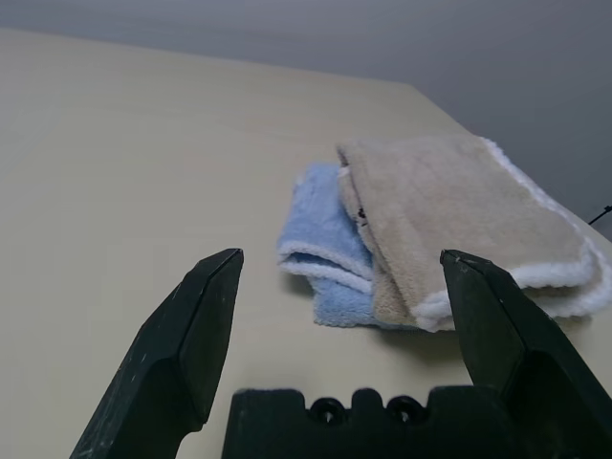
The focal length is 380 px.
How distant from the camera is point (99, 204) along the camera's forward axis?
29.7 centimetres

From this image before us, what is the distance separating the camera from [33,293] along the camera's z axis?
0.686ft

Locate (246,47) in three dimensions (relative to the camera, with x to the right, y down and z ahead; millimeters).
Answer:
(-128, -436, 891)

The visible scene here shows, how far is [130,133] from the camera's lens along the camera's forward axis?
0.44 metres

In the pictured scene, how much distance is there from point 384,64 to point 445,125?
343 mm

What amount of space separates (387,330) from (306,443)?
0.18m

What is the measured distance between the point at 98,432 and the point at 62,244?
22.8 centimetres

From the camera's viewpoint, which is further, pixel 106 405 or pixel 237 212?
pixel 237 212

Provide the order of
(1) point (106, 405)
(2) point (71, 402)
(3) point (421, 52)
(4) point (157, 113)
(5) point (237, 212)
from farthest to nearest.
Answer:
(3) point (421, 52) > (4) point (157, 113) > (5) point (237, 212) > (2) point (71, 402) > (1) point (106, 405)

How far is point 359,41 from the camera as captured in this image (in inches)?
35.33

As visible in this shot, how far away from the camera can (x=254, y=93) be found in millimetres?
690

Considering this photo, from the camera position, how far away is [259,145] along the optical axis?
0.46m

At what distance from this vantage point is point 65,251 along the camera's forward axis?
9.58 inches

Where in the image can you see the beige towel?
(459,220)

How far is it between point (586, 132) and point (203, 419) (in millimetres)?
1364

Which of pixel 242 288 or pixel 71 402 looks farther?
pixel 242 288

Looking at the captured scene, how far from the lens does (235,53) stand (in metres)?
0.90

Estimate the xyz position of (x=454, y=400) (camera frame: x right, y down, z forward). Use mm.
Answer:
(26, 28, 62)
